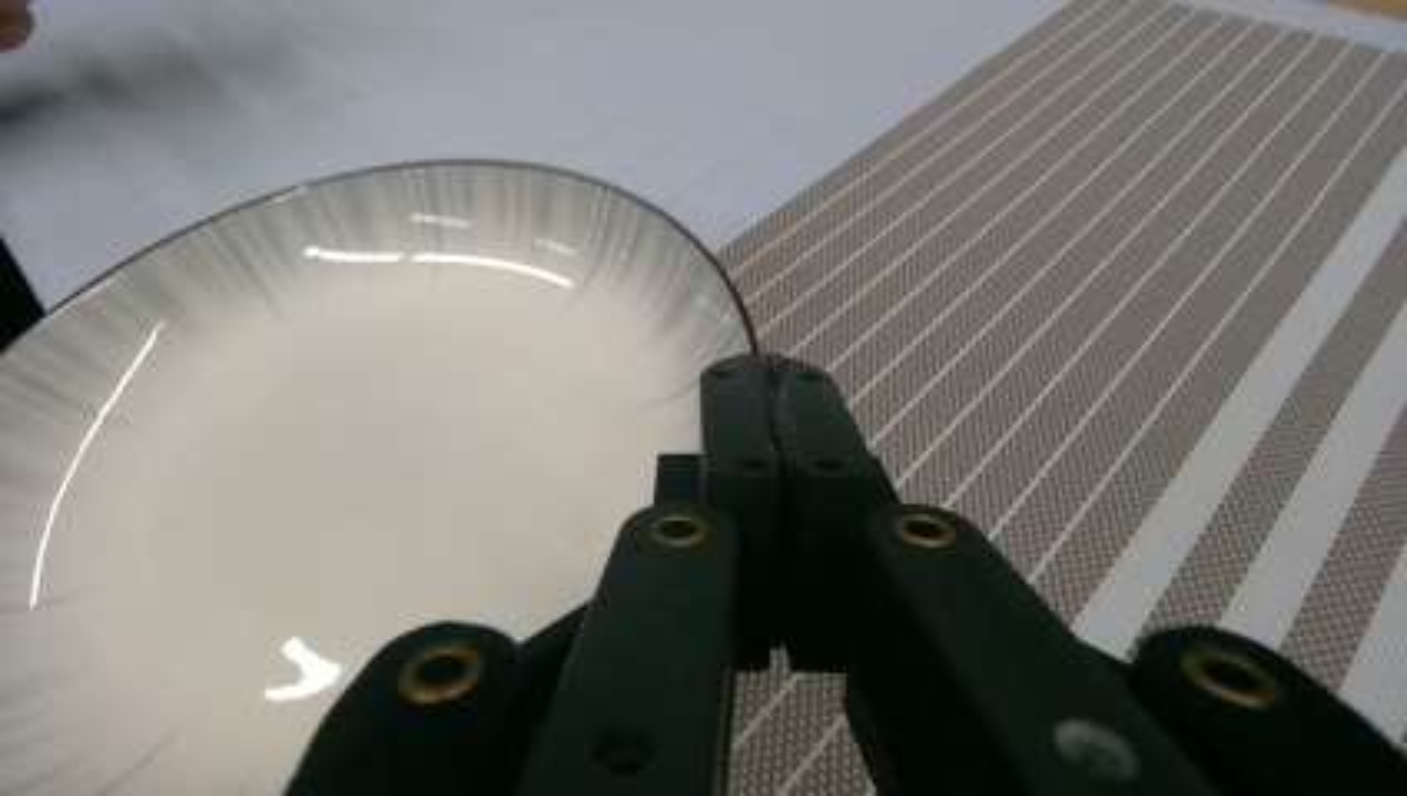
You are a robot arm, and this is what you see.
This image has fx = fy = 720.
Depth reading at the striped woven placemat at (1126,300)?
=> 0.22 m
